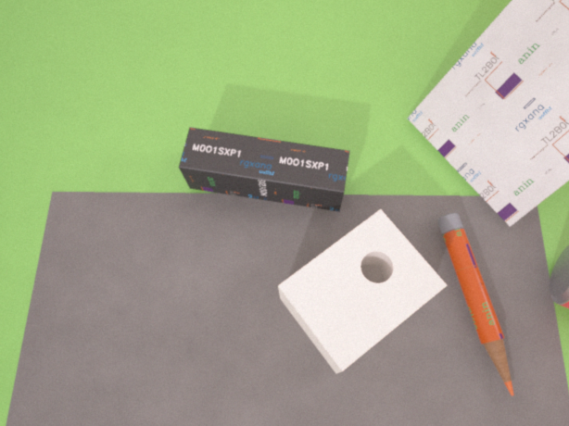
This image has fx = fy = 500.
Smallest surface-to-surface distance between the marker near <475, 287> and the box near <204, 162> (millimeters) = 81
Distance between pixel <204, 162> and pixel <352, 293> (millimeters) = 152
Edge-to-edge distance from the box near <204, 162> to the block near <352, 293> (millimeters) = 29
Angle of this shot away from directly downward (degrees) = 20
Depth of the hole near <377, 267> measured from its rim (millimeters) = 40
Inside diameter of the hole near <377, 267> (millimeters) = 23
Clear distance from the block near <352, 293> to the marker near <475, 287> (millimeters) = 26
